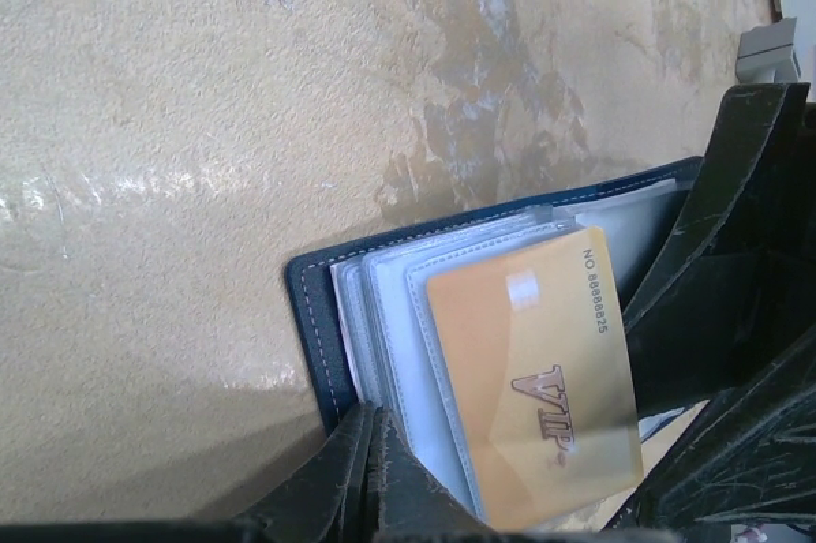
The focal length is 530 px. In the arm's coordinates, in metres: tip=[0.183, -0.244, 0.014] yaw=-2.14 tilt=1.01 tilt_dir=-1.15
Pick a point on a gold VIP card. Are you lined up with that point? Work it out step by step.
Gold VIP card: at (527, 319)
Where the gripper would land if it went straight down: (358, 416)
Gap right in the picture ≈ 0.032 m
Gap up in the picture ≈ 0.029 m
Picture right, in the arm's axes = (cos(yaw), sin(yaw)) = (cos(-2.14), sin(-2.14)) = (-0.539, -0.842)
Picture up, in the arm's axes = (-sin(yaw), cos(yaw)) = (0.842, -0.539)
Move = gap right × picture right + gap up × picture up = 0.032 × (-0.539, -0.842) + 0.029 × (0.842, -0.539) = (0.007, -0.043) m
New position = tip + move = (0.183, -0.244) + (0.007, -0.043) = (0.190, -0.287) m
Distance to move = √(0.007² + (-0.043)²) = 0.044 m
Lined up (within 0.02 m)? 0.044 ≥ 0.02, so no
